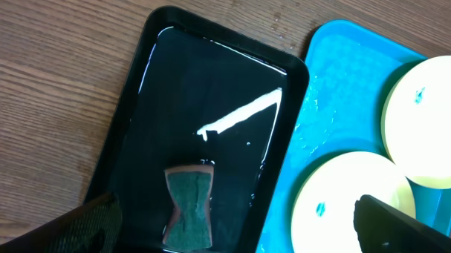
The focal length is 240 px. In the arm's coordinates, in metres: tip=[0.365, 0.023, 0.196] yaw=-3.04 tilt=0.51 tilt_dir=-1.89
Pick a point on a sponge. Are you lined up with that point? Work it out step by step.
Sponge: at (189, 204)
Where the gripper would land: (200, 148)
Offset right in the picture: about -0.014 m
Offset up in the picture: about -0.057 m
Picture right, in the arm's axes = (cos(yaw), sin(yaw)) = (cos(-3.04), sin(-3.04)) = (-0.995, -0.101)
Picture up, in the arm's axes = (-sin(yaw), cos(yaw)) = (0.101, -0.995)
Move = offset right * picture right + offset up * picture up = -0.014 * (-0.995, -0.101) + (-0.057) * (0.101, -0.995) = (0.008, 0.058) m
Goal = tip + move = (0.365, 0.023) + (0.008, 0.058) = (0.373, 0.081) m
Distance to move = sqrt(0.008^2 + 0.058^2) = 0.059 m
Lined up (within 0.02 m)? 0.059 >= 0.02, so no
